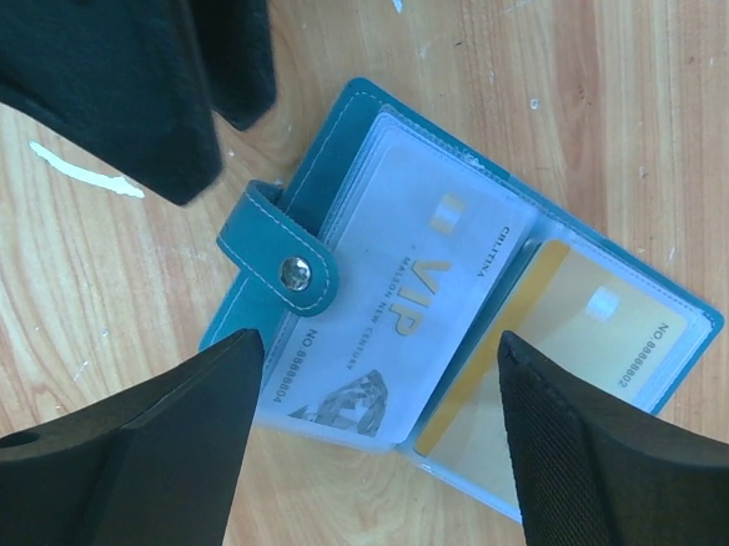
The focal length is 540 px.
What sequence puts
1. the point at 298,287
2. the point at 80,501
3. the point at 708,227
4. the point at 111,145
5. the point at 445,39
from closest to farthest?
1. the point at 80,501
2. the point at 111,145
3. the point at 298,287
4. the point at 445,39
5. the point at 708,227

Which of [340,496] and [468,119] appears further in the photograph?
[340,496]

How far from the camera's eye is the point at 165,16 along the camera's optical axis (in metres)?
0.071

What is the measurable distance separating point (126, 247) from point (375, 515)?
0.133 meters

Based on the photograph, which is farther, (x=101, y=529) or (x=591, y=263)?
(x=591, y=263)

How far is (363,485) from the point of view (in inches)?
8.00

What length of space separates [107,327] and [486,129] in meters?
0.139

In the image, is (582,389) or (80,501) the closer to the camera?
(80,501)

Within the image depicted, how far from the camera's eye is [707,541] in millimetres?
50

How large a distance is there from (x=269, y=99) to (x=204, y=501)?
80mm

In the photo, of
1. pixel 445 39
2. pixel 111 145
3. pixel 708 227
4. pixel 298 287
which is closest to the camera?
pixel 111 145

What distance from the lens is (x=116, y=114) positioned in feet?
0.270

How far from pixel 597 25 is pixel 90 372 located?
199mm

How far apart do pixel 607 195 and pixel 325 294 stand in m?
0.107

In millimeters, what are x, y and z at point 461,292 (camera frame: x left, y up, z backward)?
(-30, -6, -164)

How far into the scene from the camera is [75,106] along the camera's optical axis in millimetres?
82

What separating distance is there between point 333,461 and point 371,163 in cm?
11.3

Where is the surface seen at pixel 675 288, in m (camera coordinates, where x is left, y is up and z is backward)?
(-0.111, -0.006, -0.185)

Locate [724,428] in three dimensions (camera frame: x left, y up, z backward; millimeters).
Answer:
(-145, -63, -207)

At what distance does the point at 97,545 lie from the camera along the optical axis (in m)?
0.071

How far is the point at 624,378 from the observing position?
0.171 meters

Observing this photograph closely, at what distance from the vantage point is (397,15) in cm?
15.9

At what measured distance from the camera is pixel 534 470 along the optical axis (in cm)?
10.2
